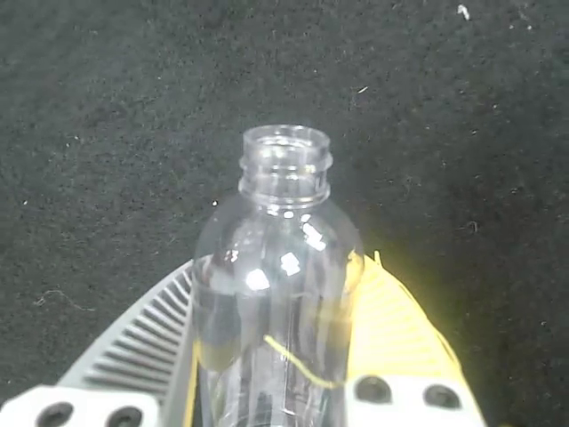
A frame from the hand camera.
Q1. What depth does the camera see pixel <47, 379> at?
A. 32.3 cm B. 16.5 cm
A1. B

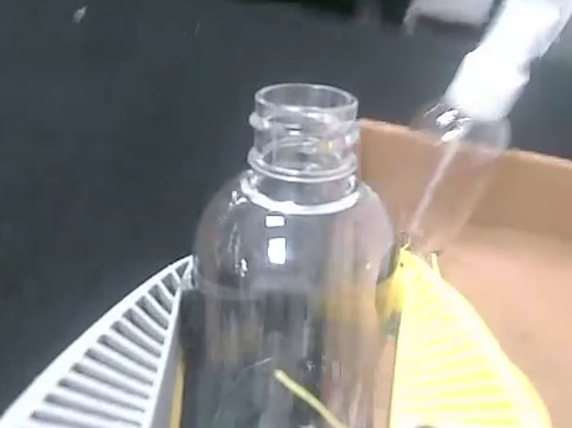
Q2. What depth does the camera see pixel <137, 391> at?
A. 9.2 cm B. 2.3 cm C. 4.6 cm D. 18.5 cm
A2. A

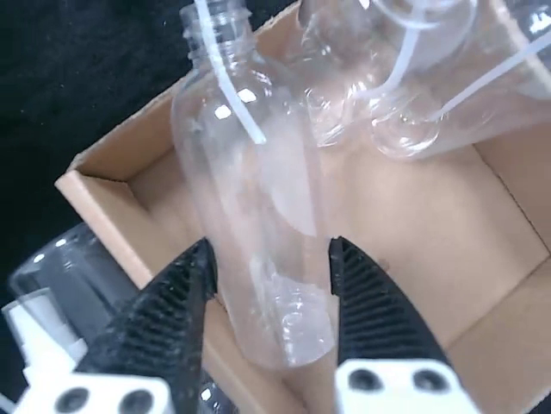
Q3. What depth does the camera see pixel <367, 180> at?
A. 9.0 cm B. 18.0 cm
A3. B

